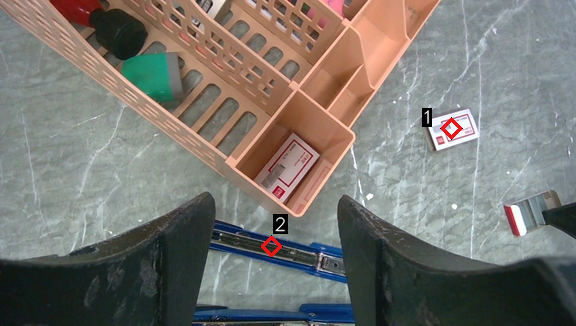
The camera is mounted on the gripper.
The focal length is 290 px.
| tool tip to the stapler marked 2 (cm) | 15.0 |
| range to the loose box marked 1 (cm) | 35.6 |
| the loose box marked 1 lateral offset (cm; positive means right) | 20.5 |
